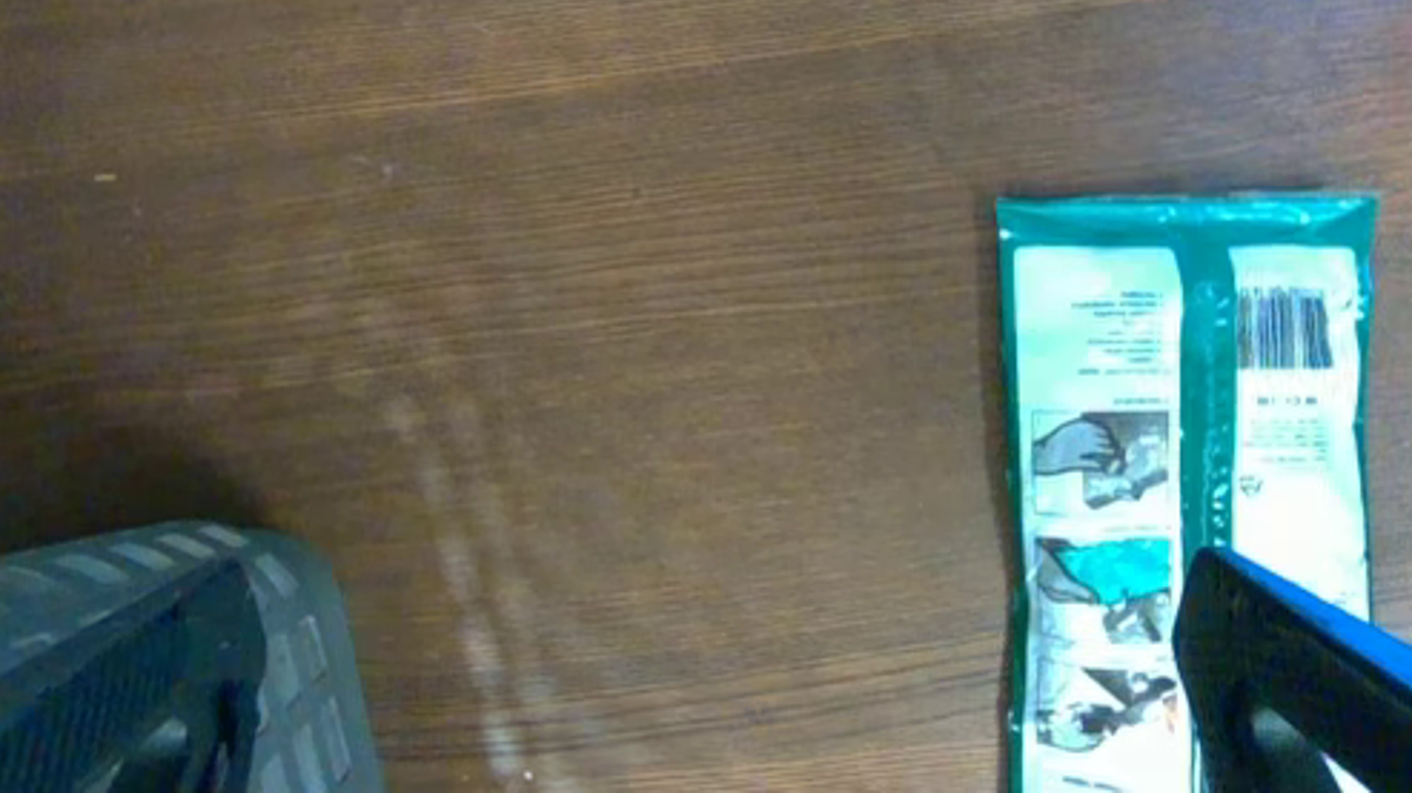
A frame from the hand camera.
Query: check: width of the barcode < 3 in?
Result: yes
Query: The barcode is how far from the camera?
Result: It's roughly 13.6 in from the lens.
